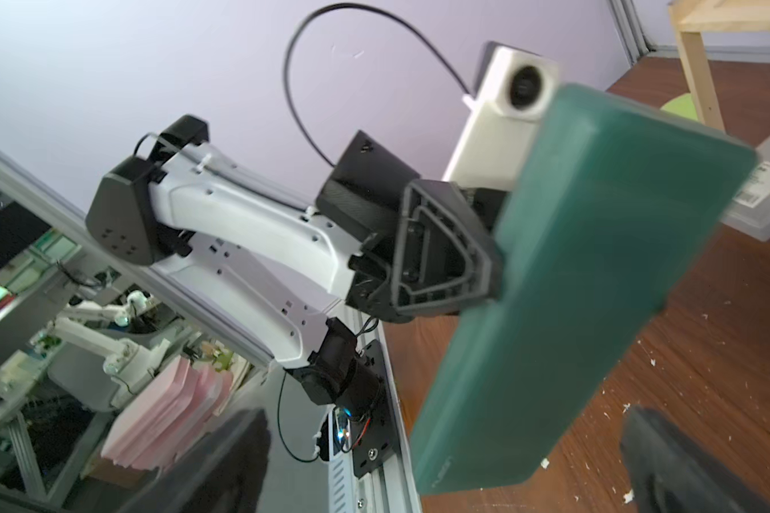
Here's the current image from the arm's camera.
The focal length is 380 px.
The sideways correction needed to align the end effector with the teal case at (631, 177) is 6.4 centimetres right.
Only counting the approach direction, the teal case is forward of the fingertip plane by 5.2 centimetres.
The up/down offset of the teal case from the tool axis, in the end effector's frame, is 4.3 centimetres up.
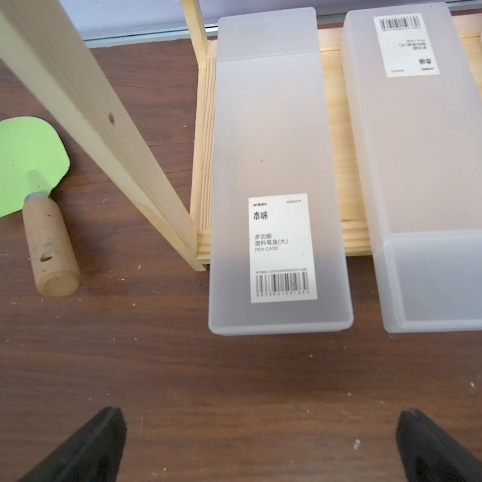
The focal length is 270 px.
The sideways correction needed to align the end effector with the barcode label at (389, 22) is 8.8 centimetres right.
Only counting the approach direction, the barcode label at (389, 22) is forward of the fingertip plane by 17.3 centimetres.
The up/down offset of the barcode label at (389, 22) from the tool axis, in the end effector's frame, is 13.9 centimetres up.
